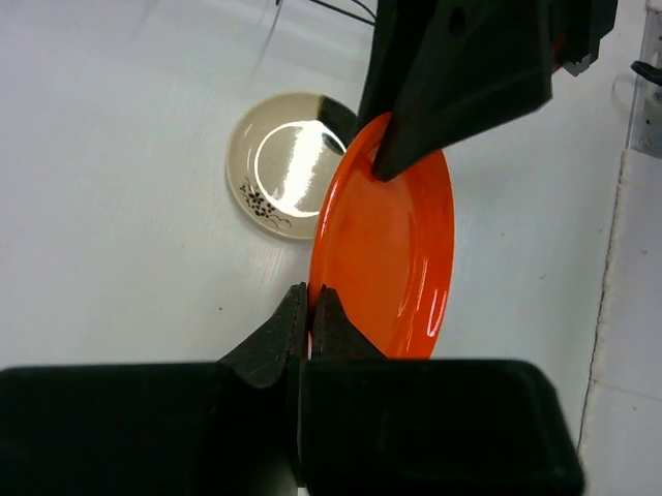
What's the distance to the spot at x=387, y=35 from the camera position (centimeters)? ~15.9 centimeters.
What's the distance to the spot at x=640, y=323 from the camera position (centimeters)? ~45.9 centimeters.
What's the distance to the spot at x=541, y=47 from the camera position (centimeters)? ~13.7 centimeters.
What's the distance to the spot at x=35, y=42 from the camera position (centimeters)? ~38.0 centimeters.
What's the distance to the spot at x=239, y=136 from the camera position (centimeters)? ~39.9 centimeters.
